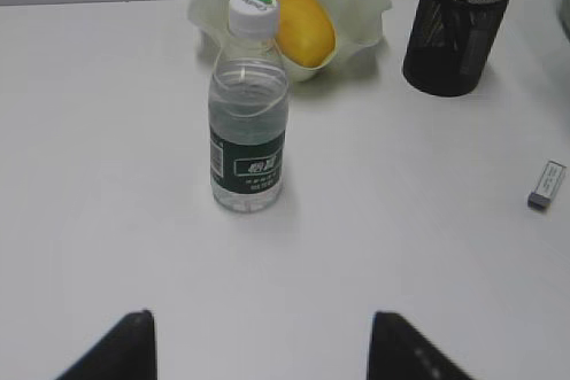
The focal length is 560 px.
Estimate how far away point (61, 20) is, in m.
0.65
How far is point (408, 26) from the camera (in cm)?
65.8
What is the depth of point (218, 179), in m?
0.44
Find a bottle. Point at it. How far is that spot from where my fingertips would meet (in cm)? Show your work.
Where the fingertips would meet: at (261, 367), depth ≈ 12.0 cm
Bottle: at (249, 86), depth ≈ 37.9 cm
Forward = object depth - fingertip depth = 37.9 - 12.0 = 25.9 cm
Right of the fingertips ≈ -0.2 cm
Down from the fingertips ≈ -11.2 cm
Distance = sqrt(forward^2 + right^2 + down^2) = sqrt(25.9^2 + (-0.2)^2 + (-11.2)^2) = 28.2 cm
